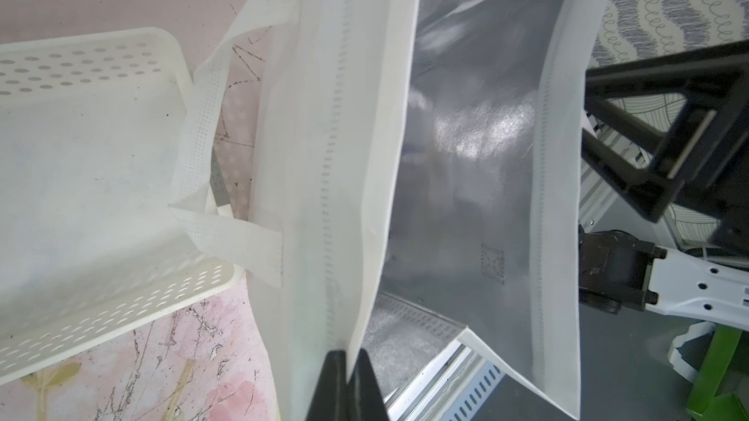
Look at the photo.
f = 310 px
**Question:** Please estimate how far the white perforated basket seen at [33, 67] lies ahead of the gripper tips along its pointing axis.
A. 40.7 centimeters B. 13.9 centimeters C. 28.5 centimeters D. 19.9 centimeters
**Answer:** D.

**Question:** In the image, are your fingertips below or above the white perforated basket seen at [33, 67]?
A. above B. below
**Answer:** B.

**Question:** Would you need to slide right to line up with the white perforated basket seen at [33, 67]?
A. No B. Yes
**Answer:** A.

